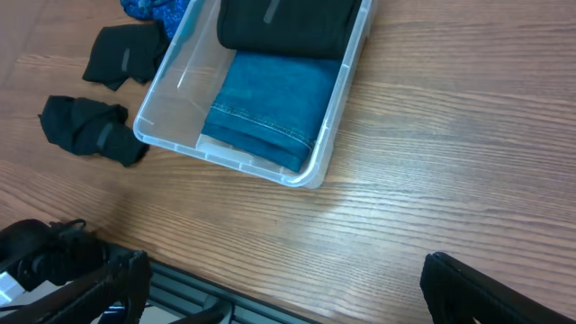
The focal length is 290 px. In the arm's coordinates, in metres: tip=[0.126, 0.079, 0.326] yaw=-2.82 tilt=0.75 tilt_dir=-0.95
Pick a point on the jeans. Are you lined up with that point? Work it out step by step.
Jeans: at (265, 118)
Spot straight below the gripper: (350, 249)
Error right in the image ≈ -0.113 m
Error up in the image ≈ 0.189 m
Image right, in the arm's axes = (cos(yaw), sin(yaw)) = (cos(-2.82), sin(-2.82)) = (-0.949, -0.316)
Image up, in the arm's axes = (-sin(yaw), cos(yaw)) = (0.316, -0.949)
Move = error right × image right + error up × image up = -0.113 × (-0.949, -0.316) + 0.189 × (0.316, -0.949) = (0.167, -0.144) m
New position = tip + move = (0.126, 0.079) + (0.167, -0.144) = (0.293, -0.065) m
Distance to move = √(0.167² + (-0.144)²) = 0.221 m
Lined up (within 0.02 m)? 0.221 ≥ 0.02, so no
